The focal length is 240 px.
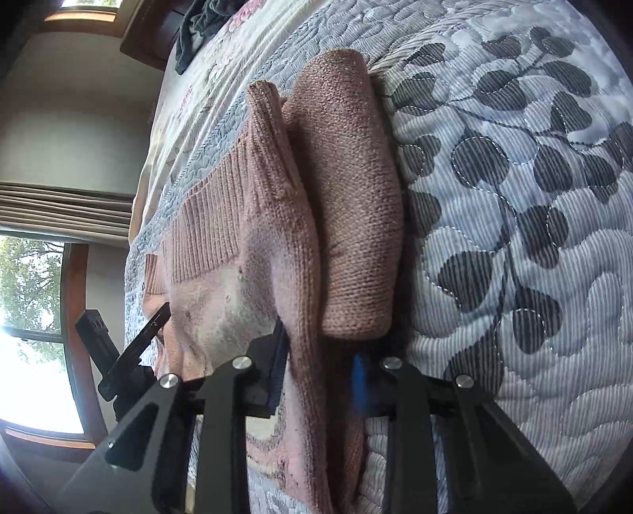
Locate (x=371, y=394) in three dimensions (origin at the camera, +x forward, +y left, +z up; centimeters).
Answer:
(6.8, -1.7, -4.3)

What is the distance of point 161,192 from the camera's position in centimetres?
52.8

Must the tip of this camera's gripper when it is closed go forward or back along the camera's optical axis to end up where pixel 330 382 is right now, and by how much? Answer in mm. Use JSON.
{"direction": "back", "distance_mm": 32}

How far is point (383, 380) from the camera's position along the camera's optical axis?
7.3cm

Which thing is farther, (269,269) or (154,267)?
(154,267)

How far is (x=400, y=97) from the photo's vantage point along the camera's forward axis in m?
0.10

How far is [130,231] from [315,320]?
92.6cm

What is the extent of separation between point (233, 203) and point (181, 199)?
0.29m

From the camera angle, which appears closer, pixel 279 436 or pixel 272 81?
pixel 279 436

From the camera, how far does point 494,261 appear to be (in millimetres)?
65

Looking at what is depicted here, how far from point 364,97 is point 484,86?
0.06 meters

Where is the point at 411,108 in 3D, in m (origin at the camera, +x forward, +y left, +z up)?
(0.093, -0.045, 0.072)

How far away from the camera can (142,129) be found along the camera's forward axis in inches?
52.12

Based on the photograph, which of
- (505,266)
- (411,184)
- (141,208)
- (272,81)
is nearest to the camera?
(505,266)

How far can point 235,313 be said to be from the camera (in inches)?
5.88

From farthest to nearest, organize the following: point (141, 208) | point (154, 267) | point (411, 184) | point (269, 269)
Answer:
1. point (141, 208)
2. point (154, 267)
3. point (269, 269)
4. point (411, 184)

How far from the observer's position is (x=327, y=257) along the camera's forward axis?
97mm

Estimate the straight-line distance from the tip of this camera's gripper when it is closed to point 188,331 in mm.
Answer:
167

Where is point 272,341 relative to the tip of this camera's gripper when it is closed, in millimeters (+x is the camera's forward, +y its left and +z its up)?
(-37, 19, 4)

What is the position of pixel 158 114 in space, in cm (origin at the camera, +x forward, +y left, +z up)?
(85.6, 80.1, 73.4)

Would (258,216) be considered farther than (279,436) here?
No

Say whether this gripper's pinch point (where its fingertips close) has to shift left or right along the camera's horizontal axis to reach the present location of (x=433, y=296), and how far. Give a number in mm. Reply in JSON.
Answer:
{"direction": "right", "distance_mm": 42}

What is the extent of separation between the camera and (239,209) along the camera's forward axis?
16.3 centimetres

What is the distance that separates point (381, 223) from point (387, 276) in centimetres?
1.9

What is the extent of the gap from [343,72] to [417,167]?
0.07m

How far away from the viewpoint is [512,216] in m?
0.06

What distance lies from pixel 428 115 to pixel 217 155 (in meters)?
0.31
